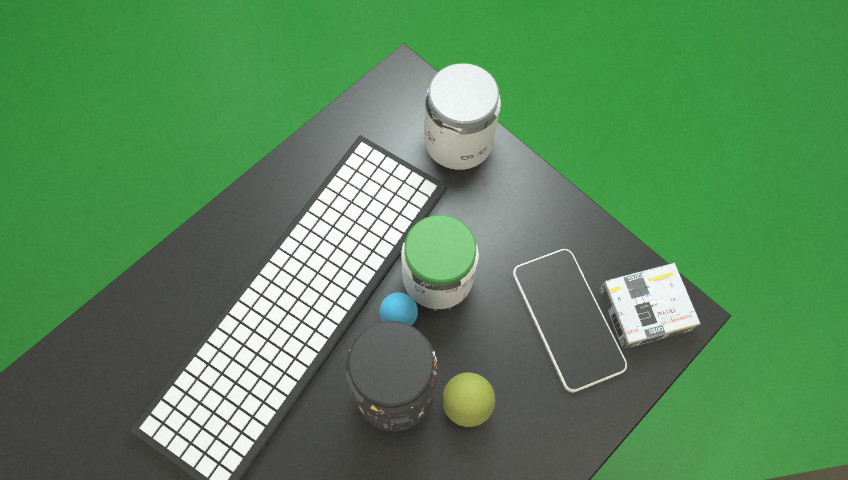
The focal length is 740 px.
Need depth of the phone at (x=569, y=320) from the camera. Measure in mm. A rough figure will do. Write numbers in words. Answer: Eight hundred fifty millimetres
Is the jar at (x=392, y=375) more remote from the camera than the keyboard at (x=288, y=316)? Answer: No
What distance is there between the keyboard at (x=288, y=316) and the jar at (x=392, y=375) in mm? A rough figure will do. Write numbers in words. Answer: Two hundred three millimetres
Under 500 millimetres from the camera, the point at (x=461, y=316)? Answer: No
Which has the larger distance to the camera, the point at (x=468, y=402) or the point at (x=662, y=240)? Answer: The point at (x=662, y=240)
Work out how far the point at (x=121, y=80) is from the camera's viewpoint. Measure in mm. A rough figure will do. Write numbers in words. Answer: One thousand eight hundred eighty-nine millimetres
How far are the point at (x=662, y=240) and the phone at (x=569, y=320) from each other in mm? A rough figure will do. Write numbers in words. Answer: Nine hundred seventy-eight millimetres
What depth does the camera see the point at (x=561, y=288) at in mm? A rough figure will do. Write numbers in words. Answer: Eight hundred sixty-four millimetres
